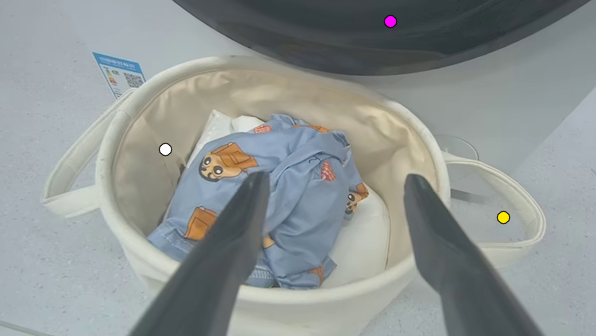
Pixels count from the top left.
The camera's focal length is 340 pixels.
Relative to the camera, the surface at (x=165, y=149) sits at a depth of 38 cm.
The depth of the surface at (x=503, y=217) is 49 cm.
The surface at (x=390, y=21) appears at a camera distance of 28 cm.
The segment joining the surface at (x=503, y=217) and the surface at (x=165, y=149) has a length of 47 cm.
